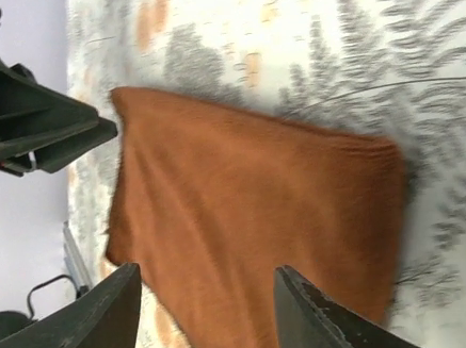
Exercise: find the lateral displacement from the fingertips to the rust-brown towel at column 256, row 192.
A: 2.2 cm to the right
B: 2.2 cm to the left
A

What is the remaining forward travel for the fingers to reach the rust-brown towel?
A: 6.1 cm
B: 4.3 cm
A

